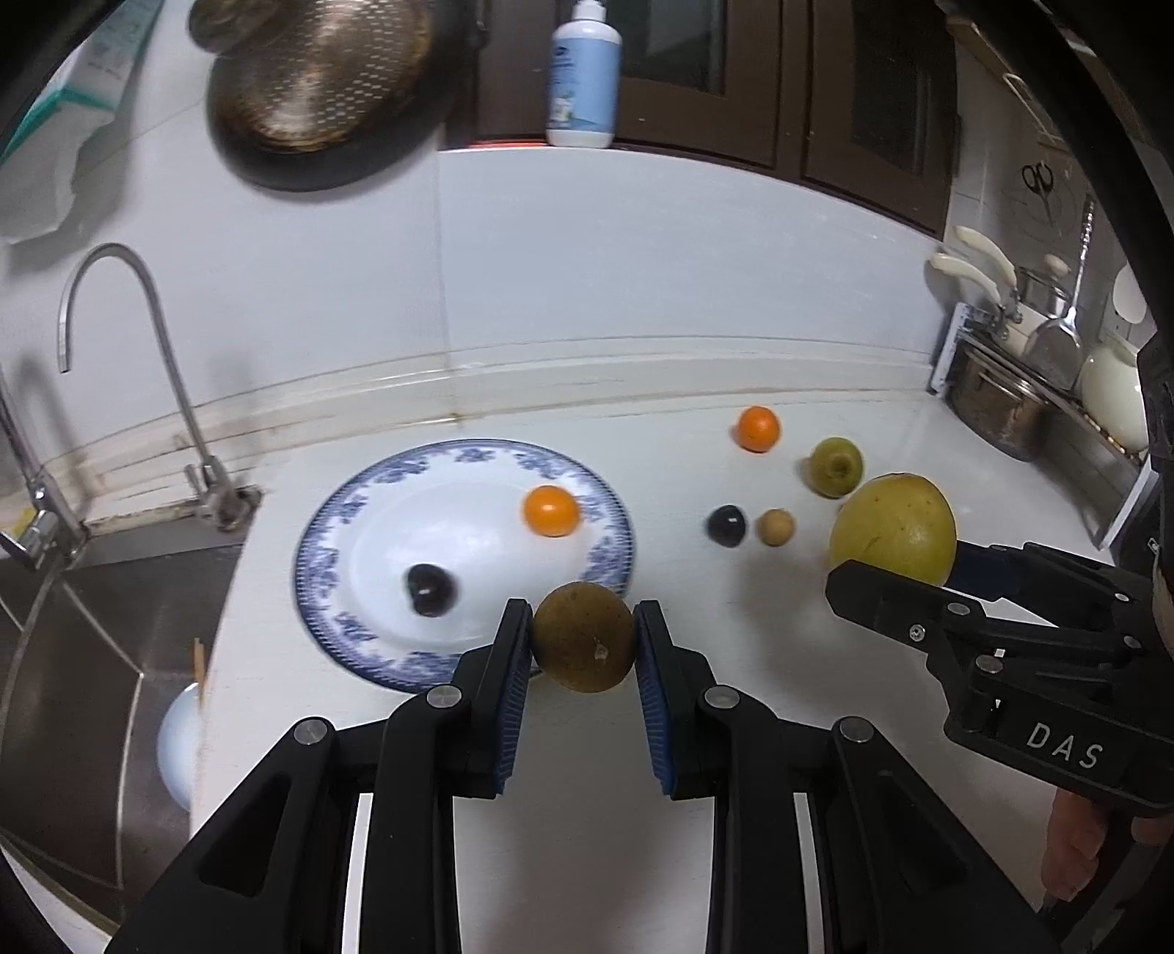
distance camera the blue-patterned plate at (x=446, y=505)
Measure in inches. 12.2in.
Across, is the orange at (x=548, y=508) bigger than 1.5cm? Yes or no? Yes.
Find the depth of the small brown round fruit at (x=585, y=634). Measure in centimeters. 10.3cm.
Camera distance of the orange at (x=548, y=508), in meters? 0.279m.
